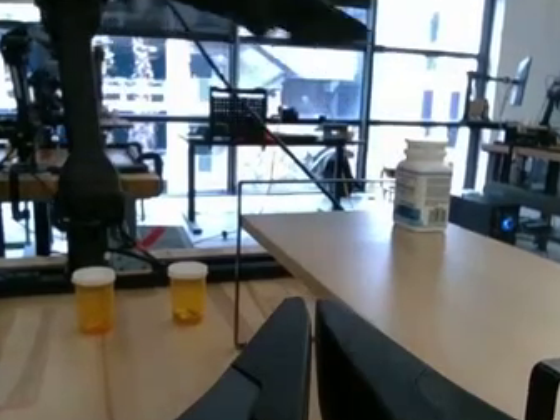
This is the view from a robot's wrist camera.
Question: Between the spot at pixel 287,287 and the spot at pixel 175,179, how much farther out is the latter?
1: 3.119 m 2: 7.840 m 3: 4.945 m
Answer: 1: 3.119 m

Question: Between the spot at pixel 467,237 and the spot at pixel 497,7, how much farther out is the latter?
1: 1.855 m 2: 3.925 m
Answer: 2: 3.925 m

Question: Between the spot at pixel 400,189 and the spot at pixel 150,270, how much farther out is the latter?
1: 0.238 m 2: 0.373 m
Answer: 1: 0.238 m

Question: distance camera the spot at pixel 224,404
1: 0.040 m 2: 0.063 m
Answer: 2: 0.063 m

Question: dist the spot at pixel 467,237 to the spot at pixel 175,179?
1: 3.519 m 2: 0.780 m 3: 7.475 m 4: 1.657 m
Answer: 1: 3.519 m

